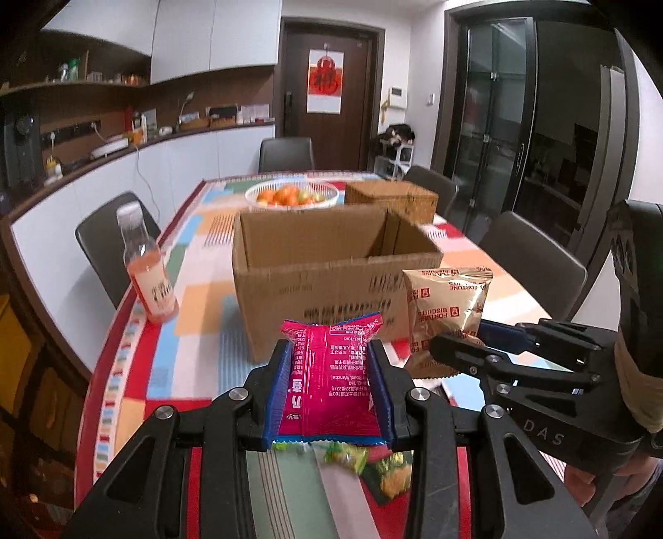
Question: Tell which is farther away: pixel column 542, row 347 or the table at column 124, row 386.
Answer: The table at column 124, row 386.

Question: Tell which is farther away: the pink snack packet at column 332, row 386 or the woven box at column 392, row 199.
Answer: The woven box.

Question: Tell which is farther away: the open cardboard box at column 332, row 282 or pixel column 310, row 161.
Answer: Pixel column 310, row 161.

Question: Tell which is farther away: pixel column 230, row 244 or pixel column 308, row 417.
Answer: Pixel column 230, row 244.

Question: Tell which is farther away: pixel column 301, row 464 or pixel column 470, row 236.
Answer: Pixel column 470, row 236.

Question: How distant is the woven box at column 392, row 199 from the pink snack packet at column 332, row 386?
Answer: 60.8 cm.

